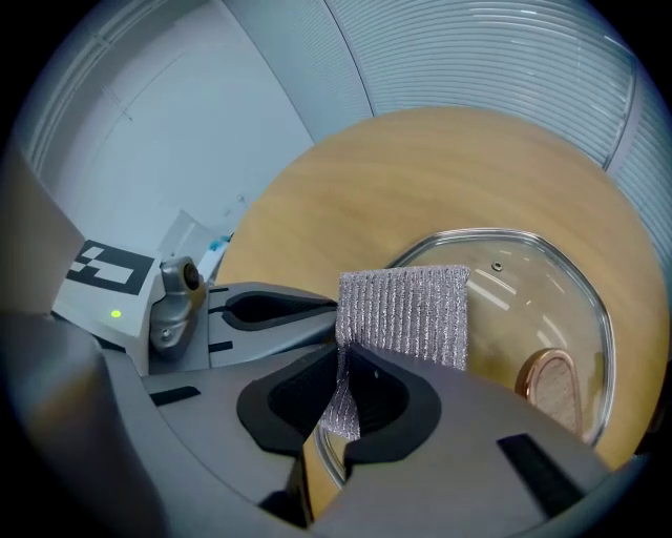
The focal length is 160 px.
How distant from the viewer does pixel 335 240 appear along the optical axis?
211 mm

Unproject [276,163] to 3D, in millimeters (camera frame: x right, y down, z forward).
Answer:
(-758, -1227, 1581)

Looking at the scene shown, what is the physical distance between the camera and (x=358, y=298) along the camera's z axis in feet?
0.388

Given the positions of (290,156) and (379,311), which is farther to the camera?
(290,156)

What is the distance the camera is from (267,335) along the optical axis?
0.279ft

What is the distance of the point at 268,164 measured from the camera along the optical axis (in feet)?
5.094

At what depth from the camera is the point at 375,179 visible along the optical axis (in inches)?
9.62

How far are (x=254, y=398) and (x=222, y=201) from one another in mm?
2336

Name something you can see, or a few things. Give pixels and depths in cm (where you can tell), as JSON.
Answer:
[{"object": "cloth", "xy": [408, 311], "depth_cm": 10.5}, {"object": "lid", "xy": [525, 304]}]

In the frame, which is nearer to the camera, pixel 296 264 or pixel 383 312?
pixel 383 312

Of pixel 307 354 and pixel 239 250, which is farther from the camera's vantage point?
pixel 239 250

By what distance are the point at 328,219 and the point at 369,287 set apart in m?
0.156

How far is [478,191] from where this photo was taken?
16.2cm

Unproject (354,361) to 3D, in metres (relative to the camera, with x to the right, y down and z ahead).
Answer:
(0.008, 0.061, 0.094)

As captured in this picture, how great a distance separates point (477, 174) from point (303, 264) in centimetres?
29.1

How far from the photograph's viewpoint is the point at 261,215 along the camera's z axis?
0.342m

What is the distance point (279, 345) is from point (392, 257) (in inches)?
5.34

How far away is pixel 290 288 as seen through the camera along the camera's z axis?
142 mm
